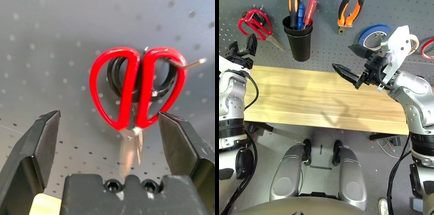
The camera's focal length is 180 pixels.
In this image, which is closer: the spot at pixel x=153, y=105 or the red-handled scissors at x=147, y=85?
the red-handled scissors at x=147, y=85

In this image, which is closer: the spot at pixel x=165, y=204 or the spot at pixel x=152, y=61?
the spot at pixel x=165, y=204

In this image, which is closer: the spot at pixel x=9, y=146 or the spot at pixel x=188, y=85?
the spot at pixel x=188, y=85

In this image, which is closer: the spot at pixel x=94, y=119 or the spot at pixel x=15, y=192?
the spot at pixel x=15, y=192

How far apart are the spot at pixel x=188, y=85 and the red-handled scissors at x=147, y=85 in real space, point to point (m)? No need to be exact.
0.07 m

